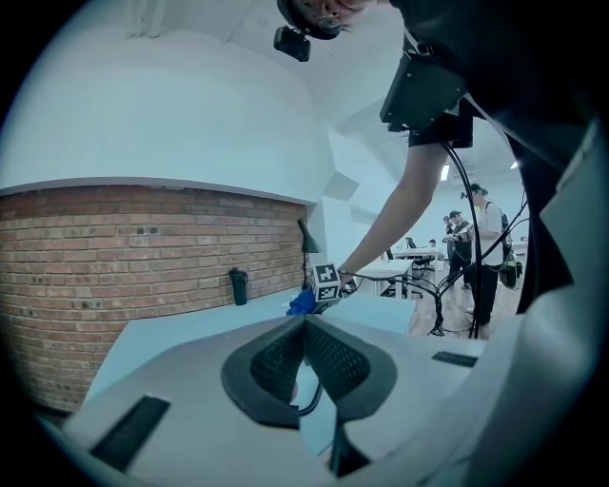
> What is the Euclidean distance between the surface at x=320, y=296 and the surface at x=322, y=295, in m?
0.007
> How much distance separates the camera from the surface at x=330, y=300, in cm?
38.4
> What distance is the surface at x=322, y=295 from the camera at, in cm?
36.5
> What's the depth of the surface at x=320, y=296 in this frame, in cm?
36.8
